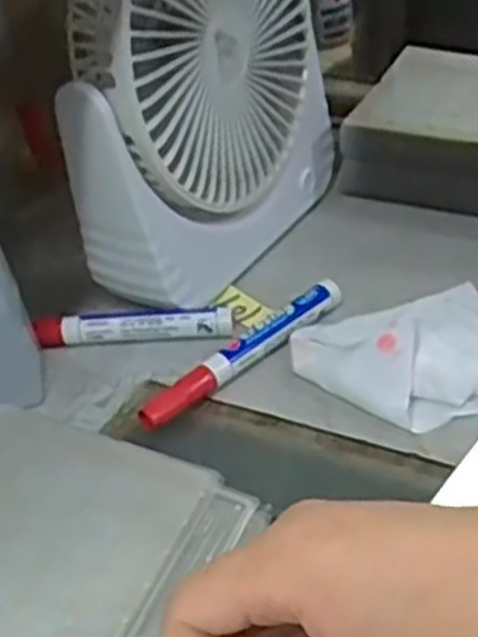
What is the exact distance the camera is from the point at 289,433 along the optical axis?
0.44m

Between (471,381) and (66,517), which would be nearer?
(66,517)

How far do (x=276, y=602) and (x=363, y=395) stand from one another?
212 mm

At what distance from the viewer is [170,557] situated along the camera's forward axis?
363 millimetres

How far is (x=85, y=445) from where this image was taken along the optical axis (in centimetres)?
41.2

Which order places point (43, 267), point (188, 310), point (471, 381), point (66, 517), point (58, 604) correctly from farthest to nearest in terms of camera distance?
point (43, 267)
point (188, 310)
point (471, 381)
point (66, 517)
point (58, 604)

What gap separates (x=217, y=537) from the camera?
0.38 m

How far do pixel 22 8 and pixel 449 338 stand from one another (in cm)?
47.1

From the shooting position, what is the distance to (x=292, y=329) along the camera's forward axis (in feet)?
1.62

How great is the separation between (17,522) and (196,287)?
0.20m

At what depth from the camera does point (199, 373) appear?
1.508ft

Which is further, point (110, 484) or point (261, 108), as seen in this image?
point (261, 108)

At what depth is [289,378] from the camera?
0.47m

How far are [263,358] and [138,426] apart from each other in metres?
0.08

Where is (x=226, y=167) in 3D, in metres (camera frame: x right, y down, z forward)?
(-0.006, -0.083, 0.528)

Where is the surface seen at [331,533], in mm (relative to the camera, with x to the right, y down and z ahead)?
(27, 63, 247)

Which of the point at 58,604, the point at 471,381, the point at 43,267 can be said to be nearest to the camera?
the point at 58,604

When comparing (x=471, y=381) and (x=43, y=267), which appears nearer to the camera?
(x=471, y=381)

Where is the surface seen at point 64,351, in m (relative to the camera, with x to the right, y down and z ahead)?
(-0.100, 0.021, 0.515)

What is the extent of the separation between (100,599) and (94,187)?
226 millimetres

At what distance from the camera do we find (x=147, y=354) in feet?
1.66

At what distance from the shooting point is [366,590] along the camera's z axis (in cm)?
23.4

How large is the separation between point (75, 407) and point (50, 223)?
18.5 centimetres
